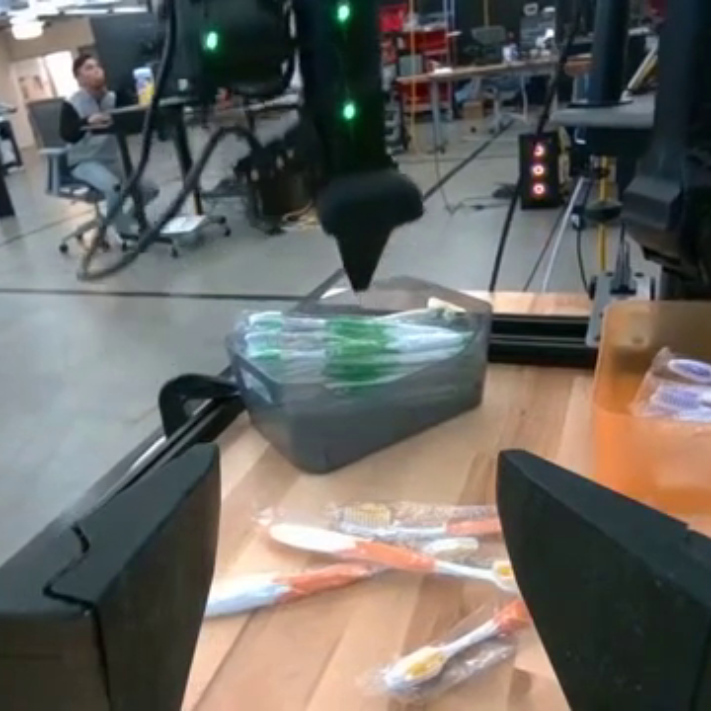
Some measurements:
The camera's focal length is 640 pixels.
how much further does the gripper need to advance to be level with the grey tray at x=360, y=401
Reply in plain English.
Projected onto the approach axis, the distance from the fingertips to the grey tray at x=360, y=401 comes to 13.7 inches.
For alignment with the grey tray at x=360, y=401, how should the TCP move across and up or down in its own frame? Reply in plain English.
To center the grey tray at x=360, y=401 on the tool axis, the gripper moves 1.3 inches right and 5.4 inches down.
